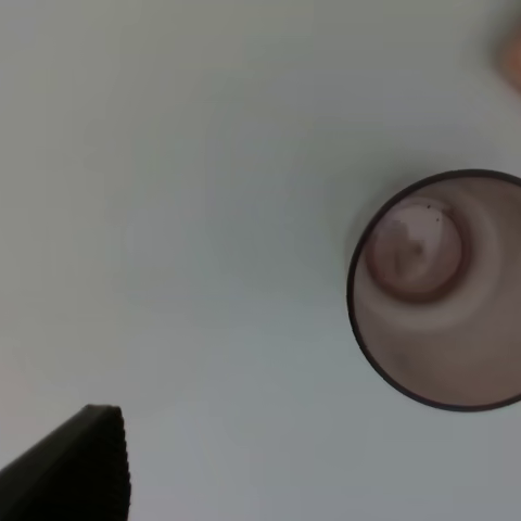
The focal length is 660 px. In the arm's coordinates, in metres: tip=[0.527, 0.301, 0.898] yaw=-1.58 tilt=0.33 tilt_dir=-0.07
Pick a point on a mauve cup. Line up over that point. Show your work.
Mauve cup: at (468, 287)
Spot straight below the gripper: (319, 305)
Offset right in the image ≈ 0.063 m
Offset up in the image ≈ 0.008 m
Image right, in the arm's axes = (cos(yaw), sin(yaw)) = (cos(-1.58), sin(-1.58)) = (-0.009, -1.000)
Image up, in the arm's axes = (-sin(yaw), cos(yaw)) = (1.000, -0.009)
Move = offset right * image right + offset up * image up = 0.063 * (-0.009, -1.000) + 0.008 * (1.000, -0.009) = (0.007, -0.063) m
New position = tip + move = (0.527, 0.301) + (0.007, -0.063) = (0.534, 0.238) m
Length of the move = sqrt(0.007^2 + (-0.063)^2) = 0.063 m
Lined up before moving (within 0.02 m)? 0.063 >= 0.02, so no
